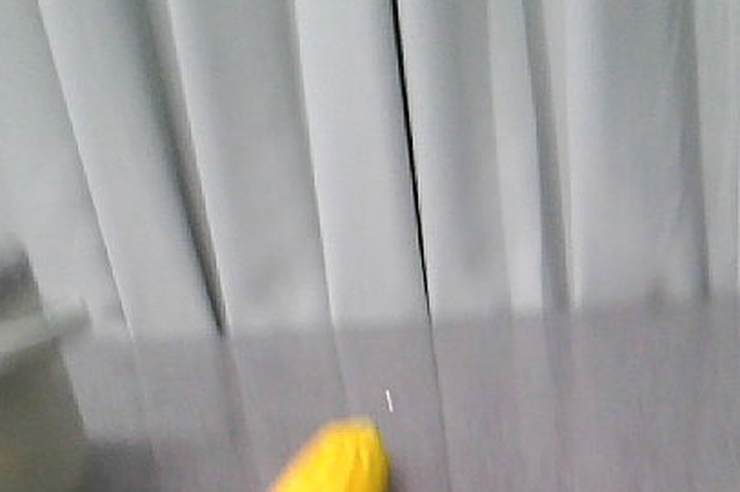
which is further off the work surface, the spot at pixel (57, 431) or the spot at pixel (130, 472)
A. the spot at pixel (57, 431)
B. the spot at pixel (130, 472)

A

